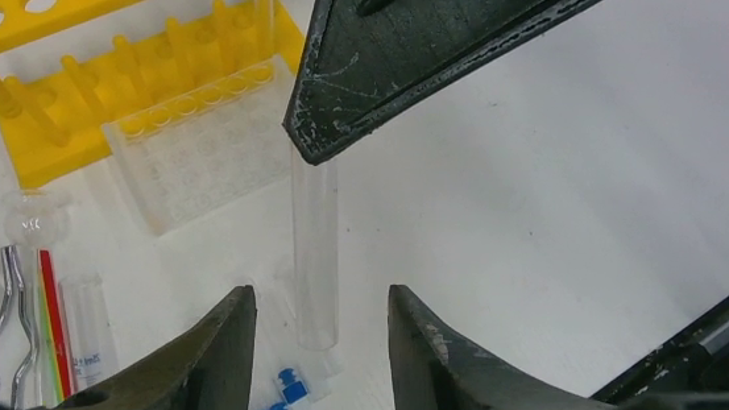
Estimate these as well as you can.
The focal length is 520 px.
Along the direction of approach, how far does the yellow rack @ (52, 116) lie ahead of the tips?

21.5 cm

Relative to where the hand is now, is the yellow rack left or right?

Left

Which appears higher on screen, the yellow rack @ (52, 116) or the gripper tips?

The yellow rack @ (52, 116)

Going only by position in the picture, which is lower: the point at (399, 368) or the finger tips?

The point at (399, 368)

